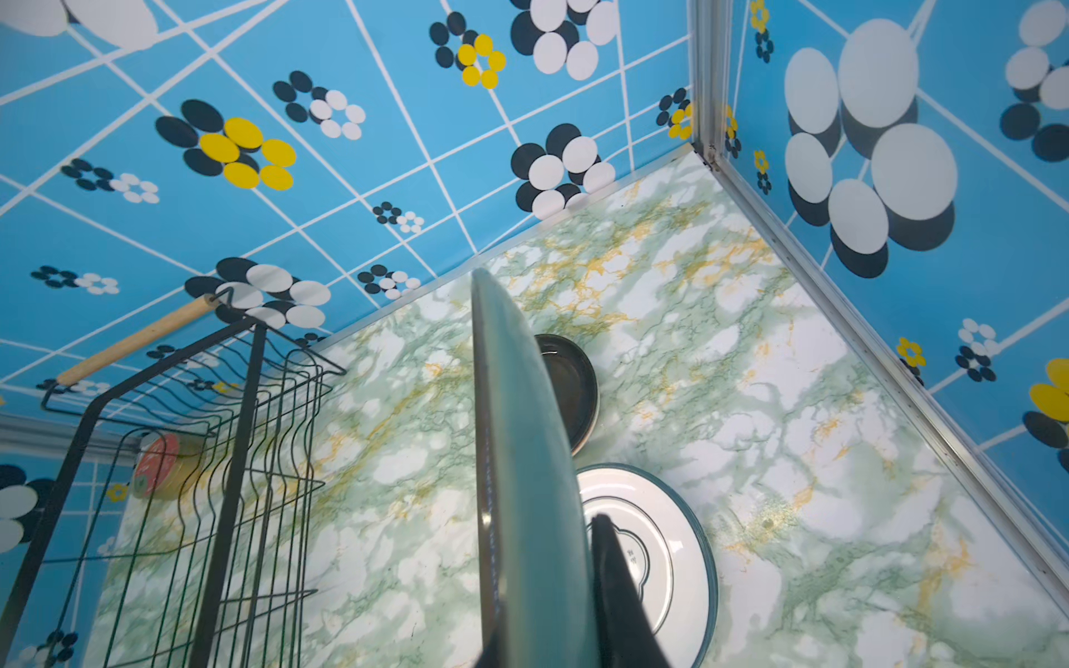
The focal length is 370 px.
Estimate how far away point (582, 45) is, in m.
0.456
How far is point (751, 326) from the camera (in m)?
0.430
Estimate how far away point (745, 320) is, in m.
0.435
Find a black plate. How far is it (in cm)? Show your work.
Position in the image: (569, 367)
Edge pixels: (558, 336), (589, 434)
Span in pixels = √((589 - 558)² + (434 - 336)²) = 103 px
Real span ≈ 11.7 cm
Depth = focal length × real span / span in pixels = 370 × 11.7 / 103 = 42.0 cm
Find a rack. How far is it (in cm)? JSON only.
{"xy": [195, 490], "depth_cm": 59.3}
